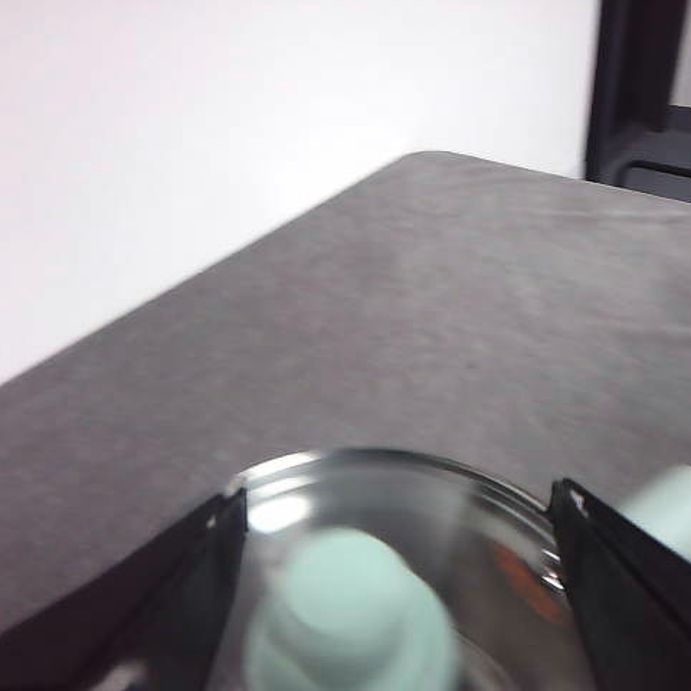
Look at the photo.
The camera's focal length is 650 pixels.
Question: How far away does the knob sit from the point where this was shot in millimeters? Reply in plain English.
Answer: In camera coordinates, the knob has a depth of 144 mm.

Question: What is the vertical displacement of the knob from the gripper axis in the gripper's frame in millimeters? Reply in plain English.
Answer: In the gripper frame, the vertical correction needed to align with the knob is 34 mm down.

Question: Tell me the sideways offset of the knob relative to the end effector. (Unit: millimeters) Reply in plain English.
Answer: To line the gripper up with the knob, it needs to move 13 mm to the left.

